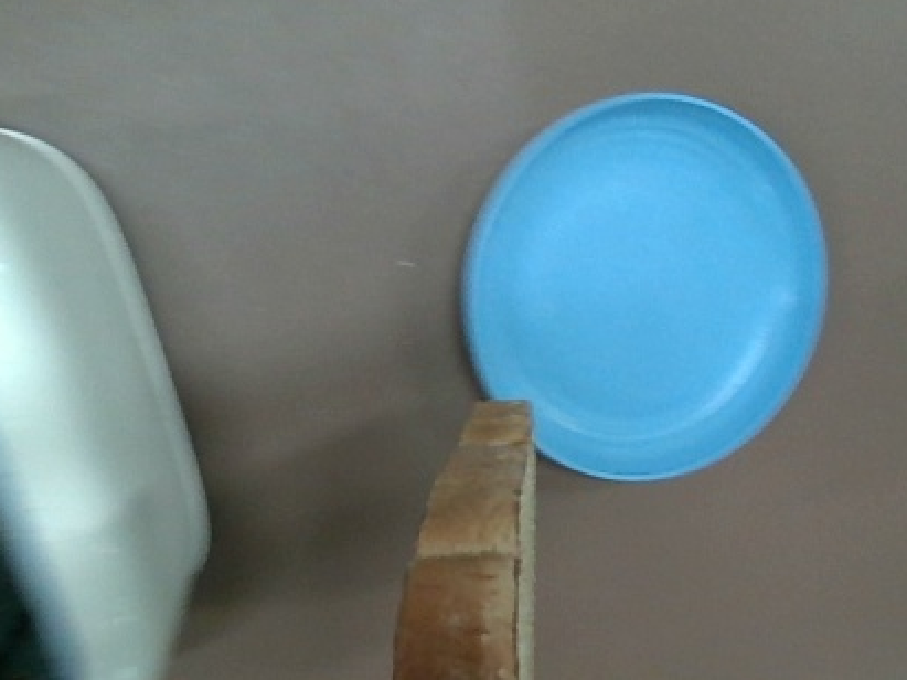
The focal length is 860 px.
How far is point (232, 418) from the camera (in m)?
0.428
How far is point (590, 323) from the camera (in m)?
0.460
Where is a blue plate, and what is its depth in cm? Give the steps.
Pixel: (647, 268)
Edge pixels: (644, 93), (644, 477)
Size in pixels = 477 - 93 = 384 px
Physical size ≈ 20.0 cm
Distance = focal length * physical size / size in pixels = 860 * 20.0 / 384 = 44.8 cm
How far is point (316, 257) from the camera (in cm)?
41.9
